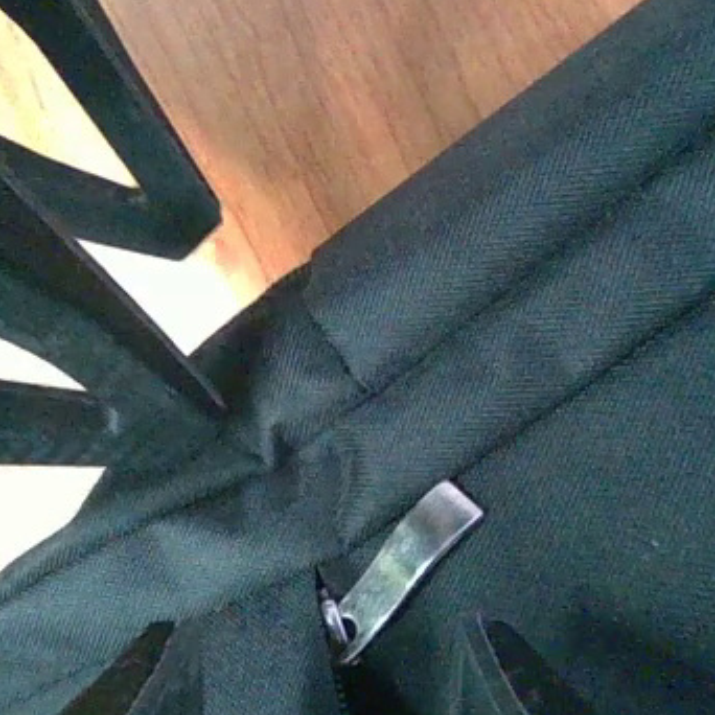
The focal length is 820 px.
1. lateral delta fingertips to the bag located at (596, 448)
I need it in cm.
right: 4.2
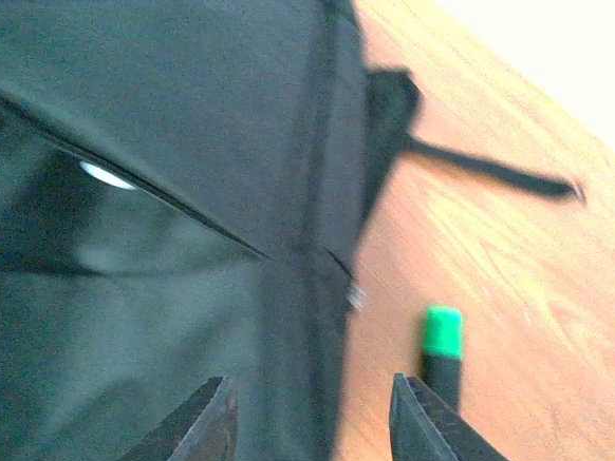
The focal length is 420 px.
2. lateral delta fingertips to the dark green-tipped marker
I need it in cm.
right: 8.7
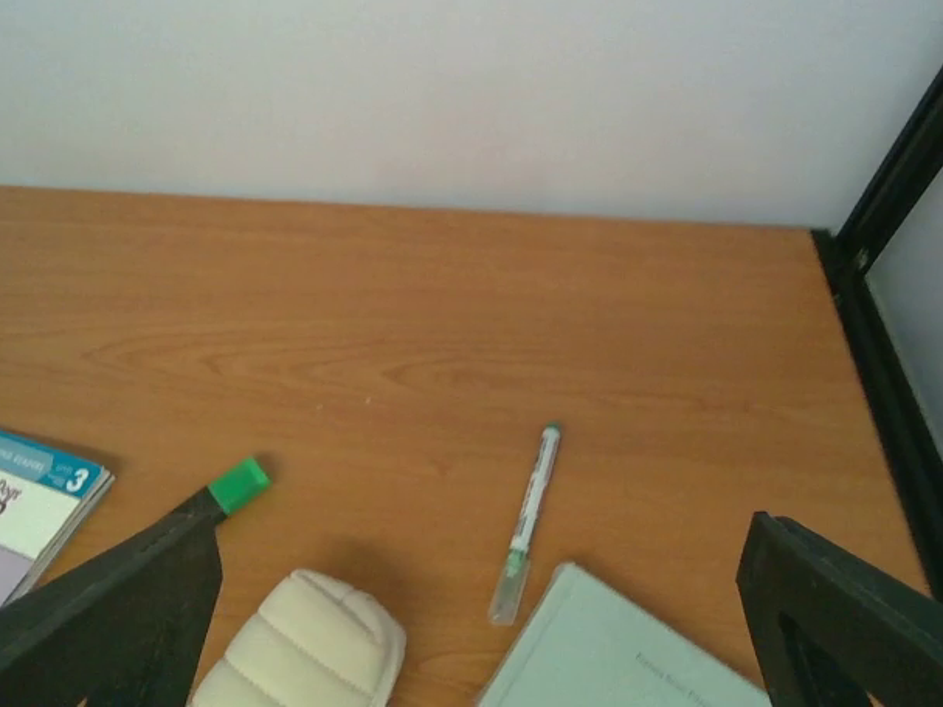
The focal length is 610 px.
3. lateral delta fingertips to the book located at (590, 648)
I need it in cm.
right: 5.9
